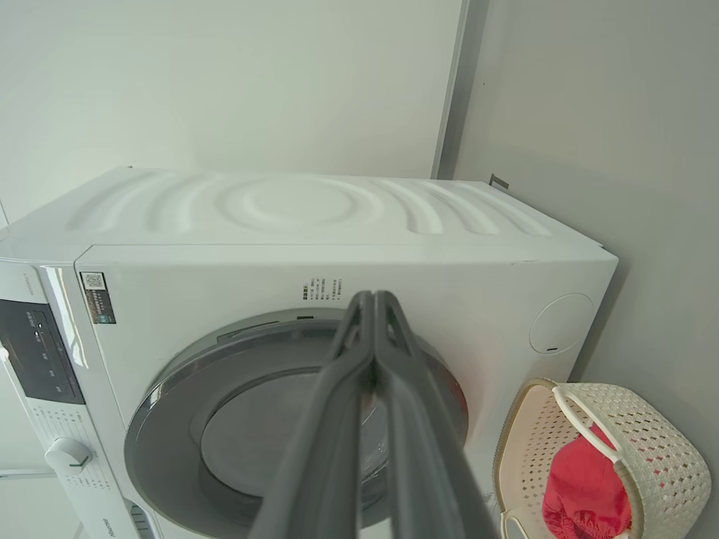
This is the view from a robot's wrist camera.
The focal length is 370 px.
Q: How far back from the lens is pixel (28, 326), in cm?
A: About 37.8 cm.
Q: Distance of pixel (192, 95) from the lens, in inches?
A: About 31.8 in.
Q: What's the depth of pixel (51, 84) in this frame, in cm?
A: About 75.5 cm.
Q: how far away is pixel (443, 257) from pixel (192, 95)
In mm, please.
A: About 693 mm.
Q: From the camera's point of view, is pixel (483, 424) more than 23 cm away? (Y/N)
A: Y.
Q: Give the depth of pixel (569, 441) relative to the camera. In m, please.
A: About 0.520 m.
